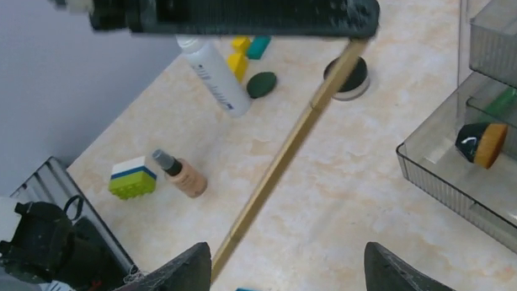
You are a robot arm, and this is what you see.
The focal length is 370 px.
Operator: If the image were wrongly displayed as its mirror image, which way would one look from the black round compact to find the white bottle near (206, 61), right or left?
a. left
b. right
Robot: b
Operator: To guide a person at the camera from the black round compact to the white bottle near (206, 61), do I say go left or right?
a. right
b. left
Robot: b
